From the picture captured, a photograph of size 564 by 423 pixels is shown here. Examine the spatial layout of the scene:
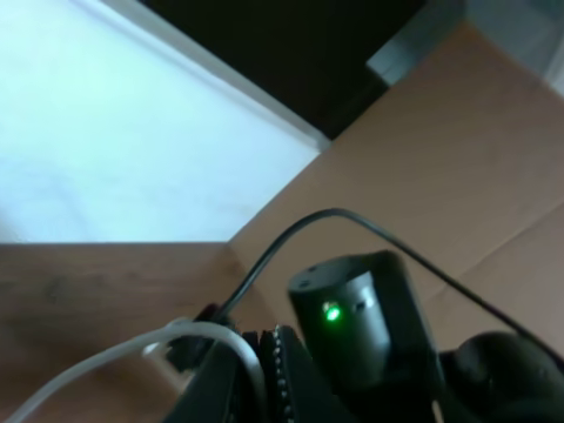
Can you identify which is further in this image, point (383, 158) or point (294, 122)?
point (383, 158)

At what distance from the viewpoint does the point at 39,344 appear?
46.5 cm

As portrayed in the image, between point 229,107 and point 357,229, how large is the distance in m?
0.450

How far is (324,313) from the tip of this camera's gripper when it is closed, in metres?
0.115

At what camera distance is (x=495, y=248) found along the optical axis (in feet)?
2.581

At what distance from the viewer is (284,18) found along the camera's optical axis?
0.703 m

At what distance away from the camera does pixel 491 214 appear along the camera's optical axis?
79.0 cm

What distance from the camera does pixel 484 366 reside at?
225 millimetres

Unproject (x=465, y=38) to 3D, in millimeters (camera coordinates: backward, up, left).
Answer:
(-821, 364, -385)

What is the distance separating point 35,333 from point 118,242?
0.852ft

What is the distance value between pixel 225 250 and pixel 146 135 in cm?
53.5

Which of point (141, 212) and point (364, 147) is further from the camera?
point (364, 147)

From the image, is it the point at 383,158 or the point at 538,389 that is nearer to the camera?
the point at 538,389

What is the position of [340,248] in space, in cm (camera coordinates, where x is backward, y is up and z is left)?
(-91.9, -8.8, -13.6)

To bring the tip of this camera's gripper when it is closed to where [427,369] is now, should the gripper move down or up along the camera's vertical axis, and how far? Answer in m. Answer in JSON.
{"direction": "down", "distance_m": 0.049}

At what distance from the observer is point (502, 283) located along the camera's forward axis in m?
0.779

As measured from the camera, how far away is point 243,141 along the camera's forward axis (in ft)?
2.309

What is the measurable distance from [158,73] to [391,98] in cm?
59.0

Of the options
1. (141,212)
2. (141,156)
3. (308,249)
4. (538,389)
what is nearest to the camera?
(538,389)

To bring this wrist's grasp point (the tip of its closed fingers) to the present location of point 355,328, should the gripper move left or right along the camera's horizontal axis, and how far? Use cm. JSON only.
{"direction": "right", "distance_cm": 4.5}

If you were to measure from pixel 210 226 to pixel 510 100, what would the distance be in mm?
687

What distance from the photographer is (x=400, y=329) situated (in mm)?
206

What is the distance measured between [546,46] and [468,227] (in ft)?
5.114

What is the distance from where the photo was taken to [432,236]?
32.85 inches

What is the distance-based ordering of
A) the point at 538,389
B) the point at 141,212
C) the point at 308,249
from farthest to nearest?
the point at 308,249
the point at 141,212
the point at 538,389

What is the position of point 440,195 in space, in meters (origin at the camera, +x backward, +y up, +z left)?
(-0.831, 0.034, -0.334)

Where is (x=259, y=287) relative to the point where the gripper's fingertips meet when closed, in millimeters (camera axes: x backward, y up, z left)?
(-909, -165, 55)
